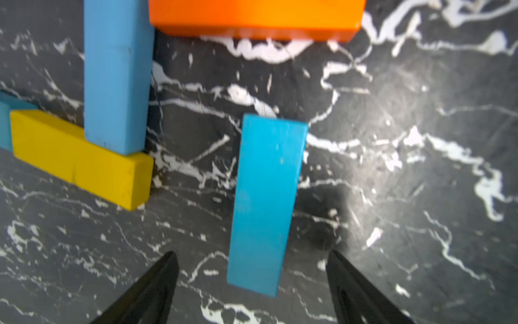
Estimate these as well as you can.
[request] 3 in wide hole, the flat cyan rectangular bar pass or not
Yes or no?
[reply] Yes.
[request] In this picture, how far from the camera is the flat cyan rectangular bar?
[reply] The distance from the camera to the flat cyan rectangular bar is 3.4 in.
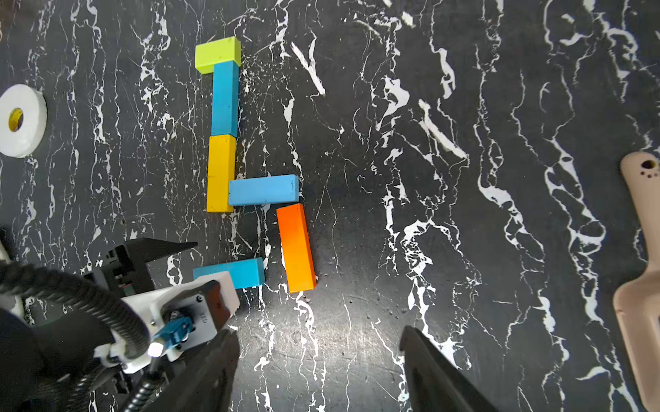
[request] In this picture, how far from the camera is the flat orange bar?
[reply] The distance from the camera to the flat orange bar is 10.0 in.
